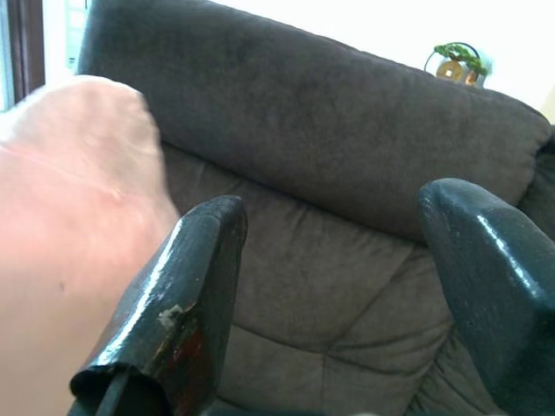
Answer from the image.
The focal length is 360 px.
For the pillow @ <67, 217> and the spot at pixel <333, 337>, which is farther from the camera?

It would be the spot at pixel <333, 337>.

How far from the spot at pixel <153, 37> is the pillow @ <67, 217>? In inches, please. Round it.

Roughly 13 inches in a straight line.

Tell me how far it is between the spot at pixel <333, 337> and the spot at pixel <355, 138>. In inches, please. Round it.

approx 11 inches

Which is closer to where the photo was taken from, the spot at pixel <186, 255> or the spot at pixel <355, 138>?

The spot at pixel <186, 255> is nearer the lens.

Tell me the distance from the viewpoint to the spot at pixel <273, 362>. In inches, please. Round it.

Estimated at 19 inches.

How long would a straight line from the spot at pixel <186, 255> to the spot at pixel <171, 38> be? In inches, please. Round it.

About 18 inches apart.

